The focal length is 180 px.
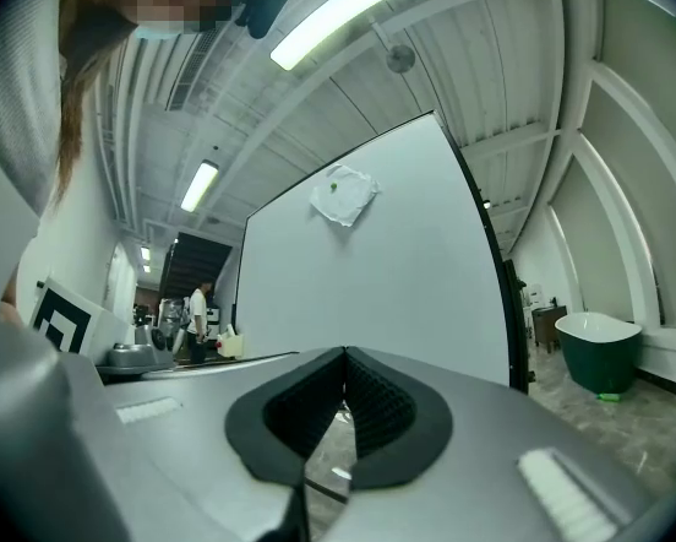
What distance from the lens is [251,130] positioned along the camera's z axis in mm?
1427

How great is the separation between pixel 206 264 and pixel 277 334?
4.136m

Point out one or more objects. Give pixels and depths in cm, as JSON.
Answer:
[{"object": "whiteboard", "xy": [374, 280], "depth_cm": 49.1}]

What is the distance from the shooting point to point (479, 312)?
0.326 meters

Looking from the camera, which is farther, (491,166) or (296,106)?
(491,166)

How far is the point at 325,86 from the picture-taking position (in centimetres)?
108.5

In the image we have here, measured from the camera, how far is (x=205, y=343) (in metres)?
2.192

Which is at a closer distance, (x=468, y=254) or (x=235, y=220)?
(x=468, y=254)

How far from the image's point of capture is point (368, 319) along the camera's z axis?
18.98 inches

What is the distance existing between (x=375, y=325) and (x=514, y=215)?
4.376 metres

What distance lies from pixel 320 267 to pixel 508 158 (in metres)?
2.842

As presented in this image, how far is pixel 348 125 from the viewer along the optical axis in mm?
1465

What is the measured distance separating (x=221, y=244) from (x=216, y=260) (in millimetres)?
478

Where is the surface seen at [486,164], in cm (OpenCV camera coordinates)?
(195.0, -137.1, 178.2)

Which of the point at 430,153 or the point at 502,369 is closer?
the point at 502,369

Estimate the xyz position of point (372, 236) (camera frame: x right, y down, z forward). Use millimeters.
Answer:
(100, -100, 516)

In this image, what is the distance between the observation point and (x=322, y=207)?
0.653 meters

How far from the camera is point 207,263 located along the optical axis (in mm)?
3751
